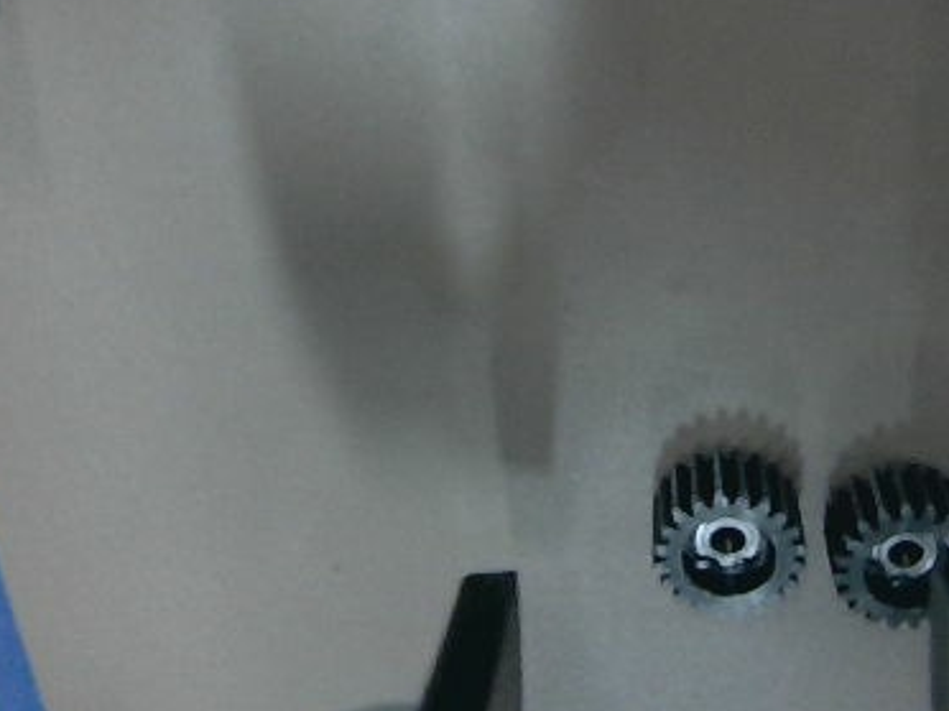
how far in front of the tool tip is the small black toothed bearing gear @ <730, 541>, along the approach
[inches]
-> 0.5 inches
Operator question: how far should I jog the arm left/right and up/down to center on the small black toothed bearing gear @ <730, 541> in inches?
-> Right 0.1 inches / up 0.3 inches
